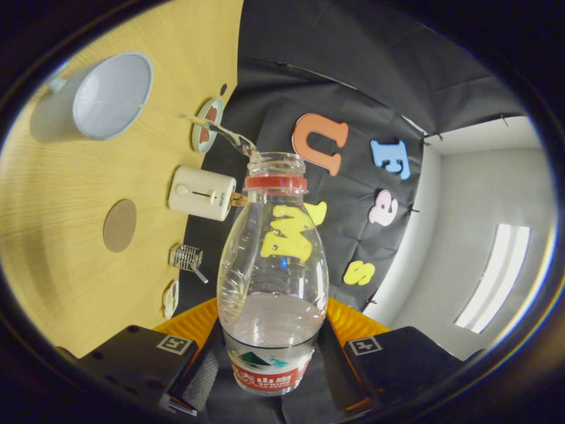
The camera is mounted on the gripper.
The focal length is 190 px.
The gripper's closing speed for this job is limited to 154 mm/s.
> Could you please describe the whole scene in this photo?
A clear plastic bottle with a red ring at its neck is held upright in the view by a gripper with yellow-orange parts. To the left is a light wooden table with a pale cup, a white toaster, a brown disc and a small plate on it. Behind the bottle, colourful letters are attached to a black covering.
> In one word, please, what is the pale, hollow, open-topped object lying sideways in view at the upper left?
Cup
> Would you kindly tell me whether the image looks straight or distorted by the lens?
The image is strongly distorted by a wide fisheye lens, with dark rounded edges.
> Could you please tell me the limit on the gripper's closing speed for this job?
The gripper's closing speed is limited to 154 mm/s.
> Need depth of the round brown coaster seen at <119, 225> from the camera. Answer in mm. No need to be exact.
Approx. 236 millimeters.
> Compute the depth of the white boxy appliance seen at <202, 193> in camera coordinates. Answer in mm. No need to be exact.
Approx. 458 millimeters.
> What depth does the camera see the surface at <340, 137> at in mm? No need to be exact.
Approx. 924 millimeters.
